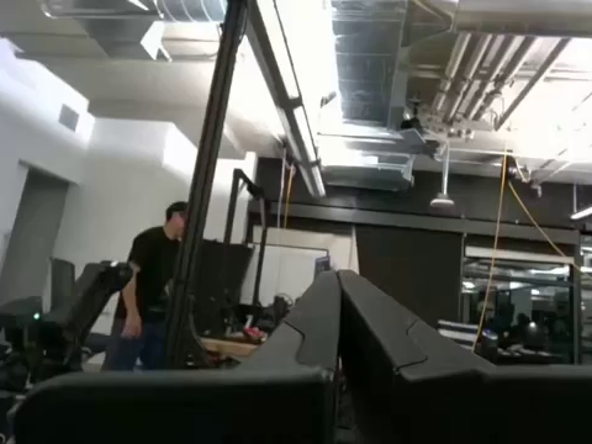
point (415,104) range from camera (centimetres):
337.3
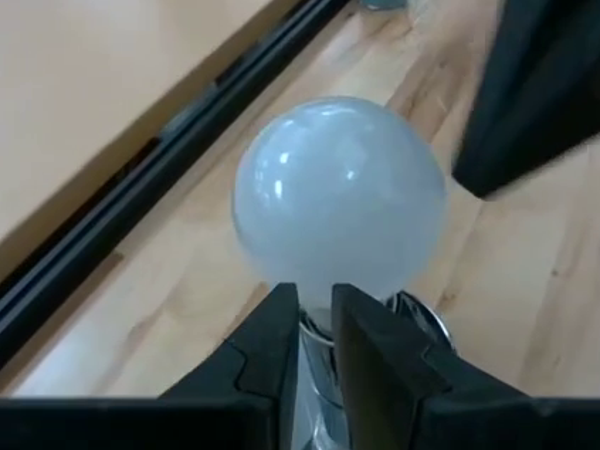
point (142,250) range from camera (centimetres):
29.4
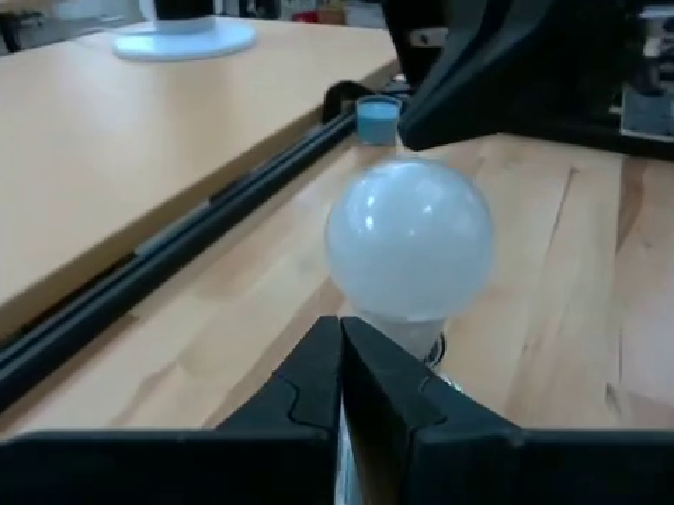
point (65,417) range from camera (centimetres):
23.8
